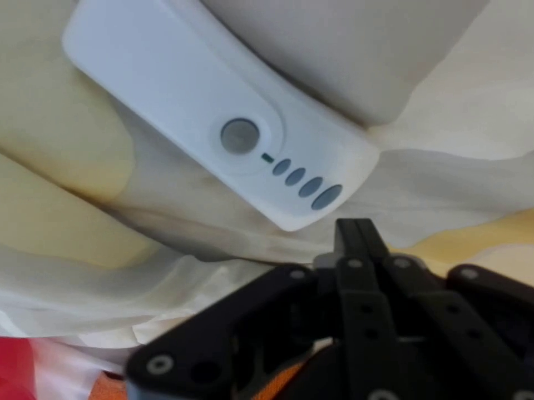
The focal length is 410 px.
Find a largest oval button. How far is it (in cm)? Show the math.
Pixel: (327, 196)
Edges: (313, 209), (341, 185)
Apparent span = √((341 - 313)² + (209 - 185)²) = 37 px
Physical span ≈ 1.7 cm
Depth = focal length × physical span / apparent span = 410 × 1.7 / 37 = 18.8 cm
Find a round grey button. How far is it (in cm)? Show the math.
Pixel: (240, 136)
Edges: (220, 136), (259, 136)
Apparent span = 259 - 220 = 39 px
Physical span ≈ 1.5 cm
Depth = focal length × physical span / apparent span = 410 × 1.5 / 39 = 15.8 cm
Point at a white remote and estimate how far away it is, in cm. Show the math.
Pixel: (163, 78)
Edges: (178, 146), (251, 52)
Apparent span = √((251 - 178)² + (146 - 52)²) = 119 px
Physical span ≈ 4.5 cm
Depth = focal length × physical span / apparent span = 410 × 4.5 / 119 = 15.5 cm
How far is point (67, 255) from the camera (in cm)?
16.5
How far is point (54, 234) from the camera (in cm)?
16.3
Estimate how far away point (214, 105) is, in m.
0.15
